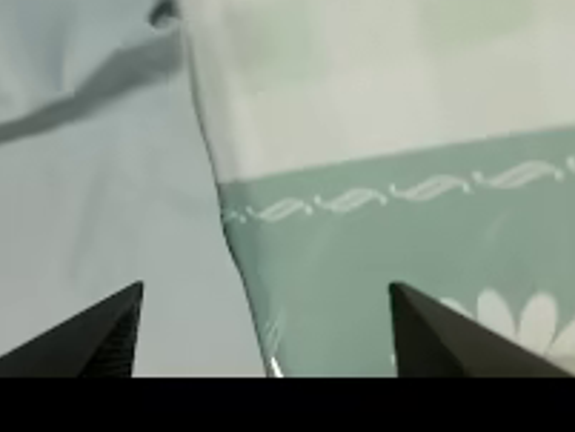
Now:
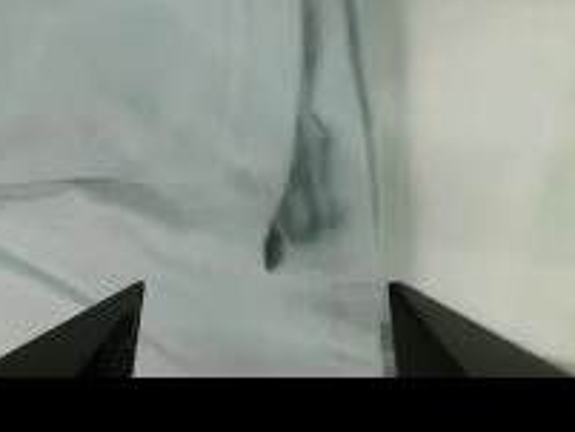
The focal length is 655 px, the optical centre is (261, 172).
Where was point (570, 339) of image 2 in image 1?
[351, 156]
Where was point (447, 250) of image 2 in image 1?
[250, 112]
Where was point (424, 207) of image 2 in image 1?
[222, 81]
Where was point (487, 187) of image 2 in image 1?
[250, 49]
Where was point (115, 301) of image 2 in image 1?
on the gripper
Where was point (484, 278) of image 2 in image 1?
[281, 127]
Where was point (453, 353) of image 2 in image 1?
on the gripper
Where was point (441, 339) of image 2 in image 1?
on the gripper
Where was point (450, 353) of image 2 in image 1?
on the gripper
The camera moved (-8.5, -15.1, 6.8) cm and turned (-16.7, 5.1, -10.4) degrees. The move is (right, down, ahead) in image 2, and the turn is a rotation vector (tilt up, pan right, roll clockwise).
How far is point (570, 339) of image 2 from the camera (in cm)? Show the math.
Same point in image 1: (351, 156)
Lens distortion: small
Without the rotation = (351, 156) rotated by (16.7, -5.1, 10.4) degrees = (314, -28)
Disparity in y = -28 - 339 = -367 px
Pixels from centre = -28 - 172 = -200 px
Depth = (focal length * move down - pixels from centre * move ahead) / disparity = (655 * (-15.1) - (-200) * 6.8) / (-367) = (-9890.5 - (-1360)) / (-367) = -8530.5 / (-367) = 23.2 cm
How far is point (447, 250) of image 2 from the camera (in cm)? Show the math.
Same point in image 1: (250, 112)
Lens distortion: small
Without the rotation = (250, 112) rotated by (16.7, -5.1, 10.4) degrees = (219, -98)
Disparity in y = -98 - 250 = -348 px
Pixels from centre = -98 - 172 = -270 px
Depth = (focal length * move down - pixels from centre * move ahead) / disparity = (655 * (-15.1) - (-270) * 6.8) / (-348) = (-9890.5 - (-1836)) / (-348) = -8054.5 / (-348) = 23.1 cm
